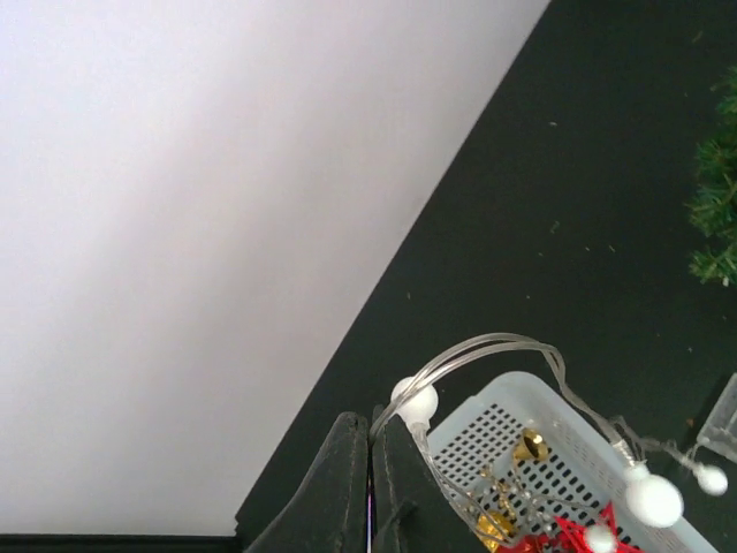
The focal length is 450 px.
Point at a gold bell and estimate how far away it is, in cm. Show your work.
Position in the image: (533, 448)
Opposite edges: (530, 429), (530, 459)
Apparent size = 459 - 429 = 30 px
Actual size: about 3.2 cm
Distance = focal length * actual size / apparent size = 450 * 3.2 / 30 = 48.0 cm
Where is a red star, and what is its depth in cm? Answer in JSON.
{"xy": [571, 532], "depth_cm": 44.4}
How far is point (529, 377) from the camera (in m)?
0.452
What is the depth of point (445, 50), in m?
0.696
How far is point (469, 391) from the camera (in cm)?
59.2
